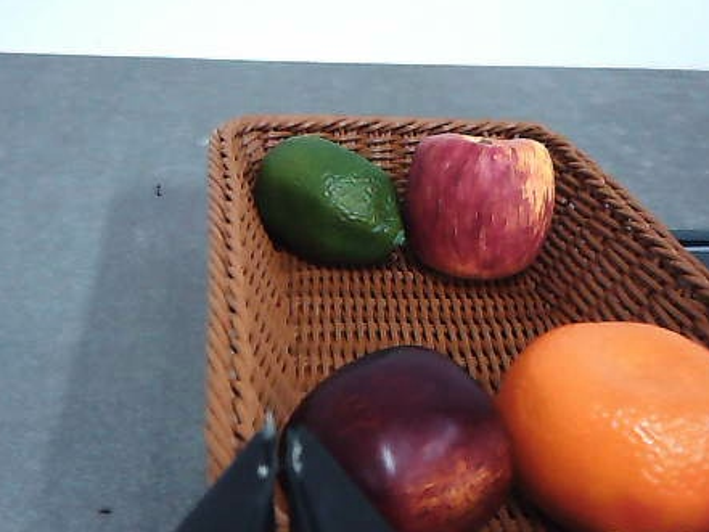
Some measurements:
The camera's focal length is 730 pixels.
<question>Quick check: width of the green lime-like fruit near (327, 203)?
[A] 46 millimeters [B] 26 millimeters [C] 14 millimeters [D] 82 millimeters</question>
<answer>[D]</answer>
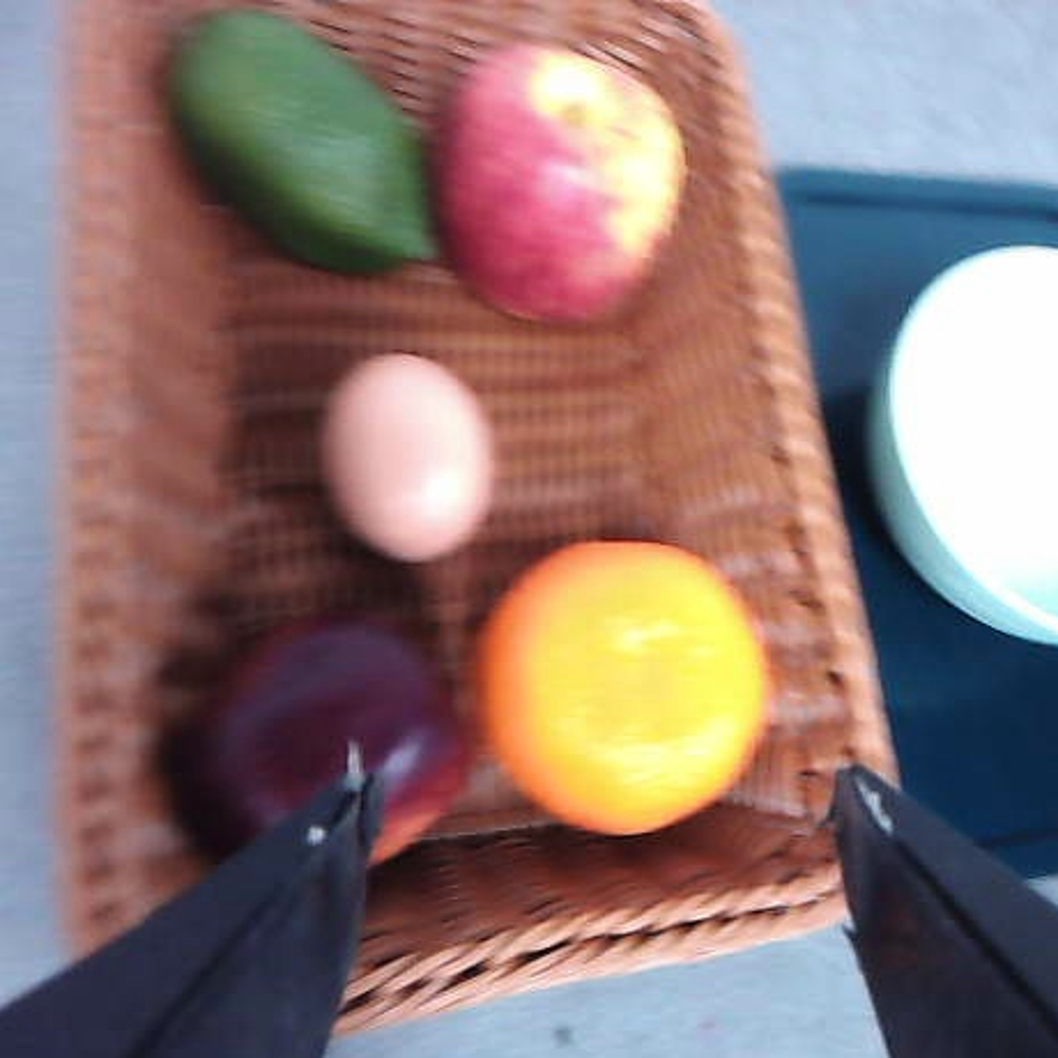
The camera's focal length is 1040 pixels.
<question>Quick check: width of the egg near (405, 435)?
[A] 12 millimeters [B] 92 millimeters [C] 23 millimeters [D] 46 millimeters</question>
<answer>[D]</answer>
